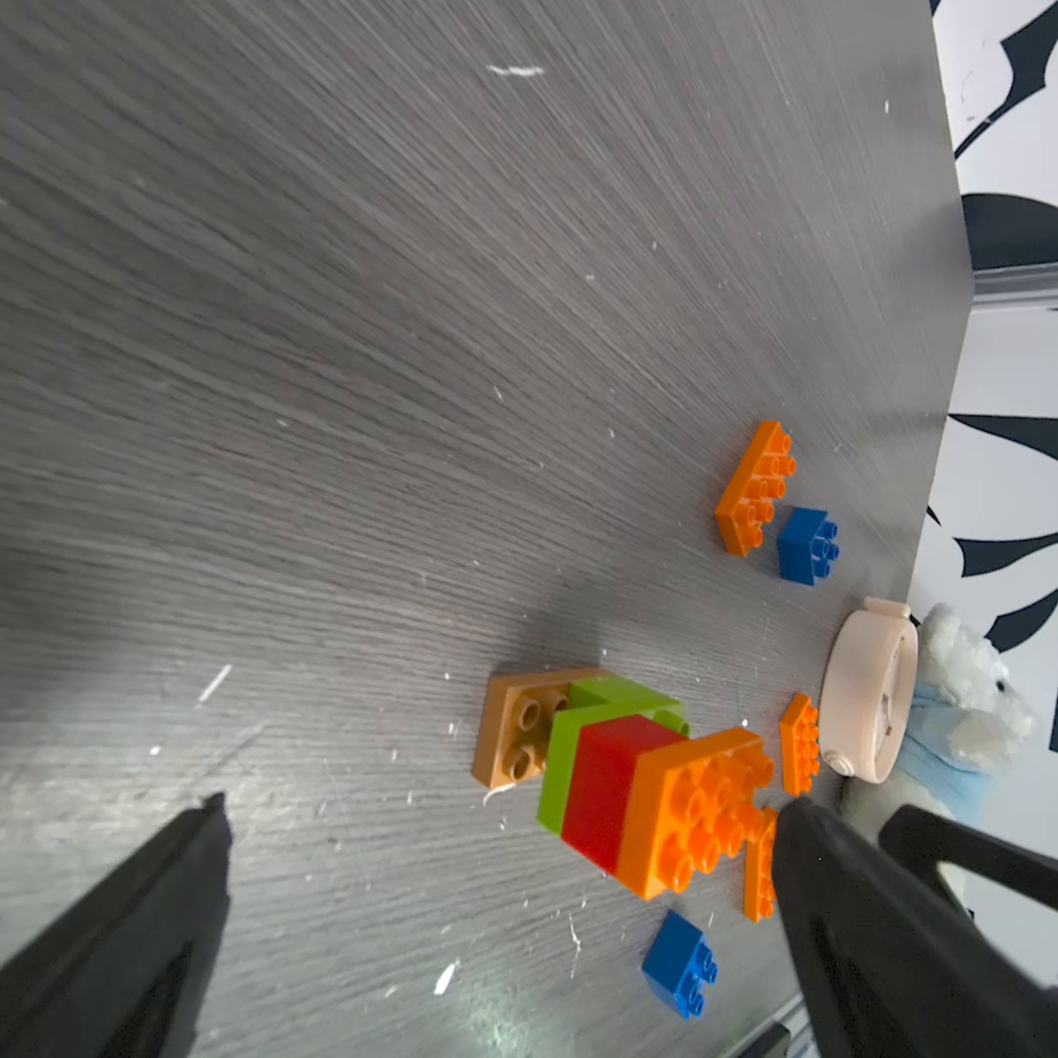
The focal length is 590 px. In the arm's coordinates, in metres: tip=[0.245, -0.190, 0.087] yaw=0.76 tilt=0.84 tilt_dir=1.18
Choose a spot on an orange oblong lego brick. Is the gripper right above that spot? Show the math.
Orange oblong lego brick: pixel (744, 512)
Where the gripper would land: (279, 696)
Offset right in the image ≈ 0.233 m
Offset up in the image ≈ 0.017 m
Image right, in the arm's axes = (cos(yaw), sin(yaw)) = (cos(0.76), sin(0.76)) = (0.725, 0.689)
Image up, in the arm's axes = (-sin(yaw), cos(yaw)) = (-0.689, 0.725)
Move = offset right × image right + offset up × image up = 0.233 × (0.725, 0.689) + 0.017 × (-0.689, 0.725) = (0.157, 0.173) m
Target = tip + move = (0.245, -0.190) + (0.157, 0.173) = (0.402, -0.017) m
Length of the move = √(0.157² + 0.173²) = 0.234 m
Lined up (within 0.02 m)? 0.234 ≥ 0.02, so no
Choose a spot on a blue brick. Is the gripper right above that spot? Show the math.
Blue brick: pixel (680, 967)
Where the gripper would land: (279, 696)
Offset right in the image ≈ 0.191 m
Offset up in the image ≈ -0.197 m
Image right, in the arm's axes = (cos(yaw), sin(yaw)) = (cos(0.76), sin(0.76)) = (0.725, 0.689)
Image up, in the arm's axes = (-sin(yaw), cos(yaw)) = (-0.689, 0.725)
Move = offset right × image right + offset up × image up = 0.191 × (0.725, 0.689) + (-0.197) × (-0.689, 0.725) = (0.274, -0.011) m
Target = tip + move = (0.245, -0.190) + (0.274, -0.011) = (0.519, -0.201) m
Length of the move = √(0.274² + (-0.011)²) = 0.274 m
Lined up (within 0.02 m)? 0.274 ≥ 0.02, so no
